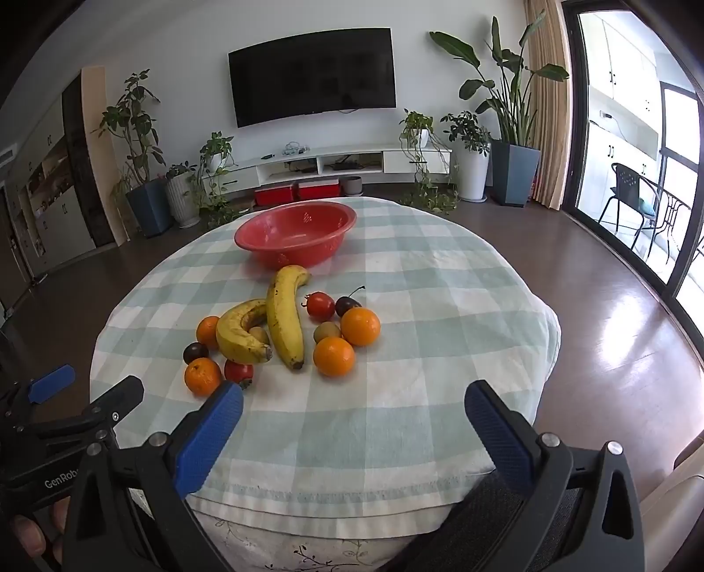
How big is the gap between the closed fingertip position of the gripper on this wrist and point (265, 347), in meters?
0.10

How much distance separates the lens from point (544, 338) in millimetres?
254

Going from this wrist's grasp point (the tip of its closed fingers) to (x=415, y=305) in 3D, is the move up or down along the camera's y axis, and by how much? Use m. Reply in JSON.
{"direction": "up", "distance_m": 0.036}

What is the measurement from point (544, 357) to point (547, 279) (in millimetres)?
1309

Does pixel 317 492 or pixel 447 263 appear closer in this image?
pixel 317 492

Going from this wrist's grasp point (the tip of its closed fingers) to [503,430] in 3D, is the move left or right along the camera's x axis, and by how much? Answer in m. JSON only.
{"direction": "right", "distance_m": 0.048}

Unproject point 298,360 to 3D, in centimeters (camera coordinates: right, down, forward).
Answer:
(-5.0, 5.0, 24.1)

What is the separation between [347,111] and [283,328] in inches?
87.29

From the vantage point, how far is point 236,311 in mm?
268

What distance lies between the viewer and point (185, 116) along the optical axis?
1.62m

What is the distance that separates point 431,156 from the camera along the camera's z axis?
1717 millimetres

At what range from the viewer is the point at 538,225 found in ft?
5.46

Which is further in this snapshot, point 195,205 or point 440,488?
point 195,205

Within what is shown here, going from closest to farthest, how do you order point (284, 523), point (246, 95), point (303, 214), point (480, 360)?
point (284, 523) < point (480, 360) < point (303, 214) < point (246, 95)

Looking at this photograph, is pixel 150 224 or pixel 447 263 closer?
pixel 447 263

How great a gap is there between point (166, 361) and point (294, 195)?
6.826ft

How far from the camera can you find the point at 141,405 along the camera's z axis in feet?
0.69

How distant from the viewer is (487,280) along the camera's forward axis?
0.34m

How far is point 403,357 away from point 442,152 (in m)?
1.96

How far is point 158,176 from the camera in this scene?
1.87m

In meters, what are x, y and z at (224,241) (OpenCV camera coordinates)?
(-0.264, -0.132, 0.500)

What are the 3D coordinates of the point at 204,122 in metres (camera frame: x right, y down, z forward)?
(-1.308, -1.613, 1.699)

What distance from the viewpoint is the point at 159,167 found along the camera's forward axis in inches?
73.16

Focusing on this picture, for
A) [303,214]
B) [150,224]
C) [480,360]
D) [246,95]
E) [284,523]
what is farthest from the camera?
[150,224]

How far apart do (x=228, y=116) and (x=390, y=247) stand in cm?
229.1

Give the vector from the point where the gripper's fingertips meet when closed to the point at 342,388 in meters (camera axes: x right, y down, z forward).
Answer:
(-0.010, 0.037, 0.101)

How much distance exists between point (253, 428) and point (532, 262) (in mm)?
1640
